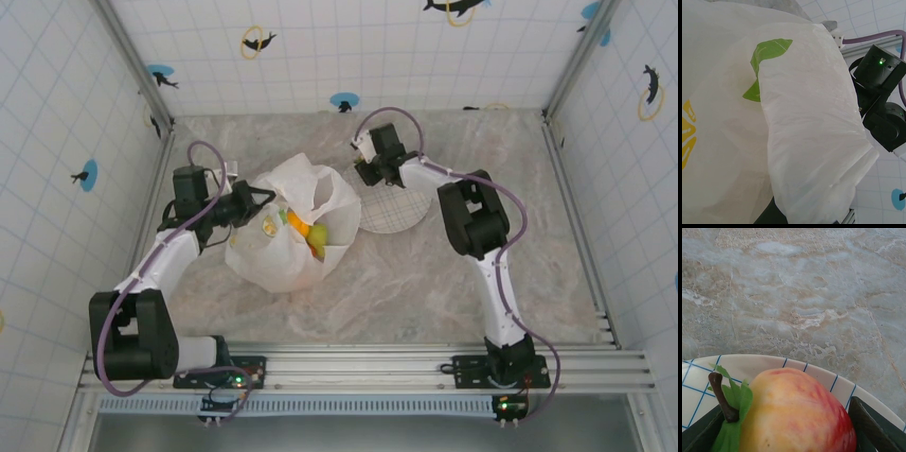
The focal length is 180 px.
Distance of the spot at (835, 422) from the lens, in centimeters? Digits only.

7.2

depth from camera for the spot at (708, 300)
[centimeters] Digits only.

12.3

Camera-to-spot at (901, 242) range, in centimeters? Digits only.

17.9

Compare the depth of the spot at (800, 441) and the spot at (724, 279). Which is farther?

spot at (724, 279)

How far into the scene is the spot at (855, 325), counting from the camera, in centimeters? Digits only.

13.9

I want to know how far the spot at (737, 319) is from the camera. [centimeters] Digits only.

12.3

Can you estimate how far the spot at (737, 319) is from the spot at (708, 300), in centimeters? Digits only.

2.4

